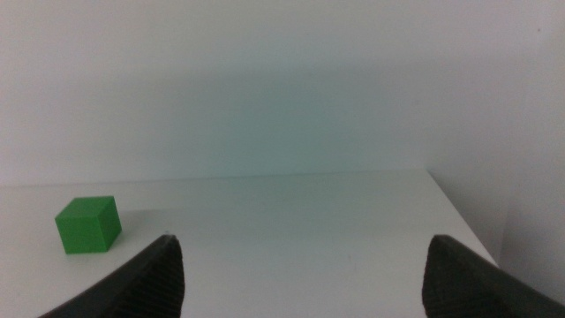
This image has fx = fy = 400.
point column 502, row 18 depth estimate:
56.8 cm
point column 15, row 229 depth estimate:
55.4 cm
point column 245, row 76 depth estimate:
60.0 cm
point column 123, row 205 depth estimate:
59.9 cm
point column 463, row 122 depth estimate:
63.1 cm
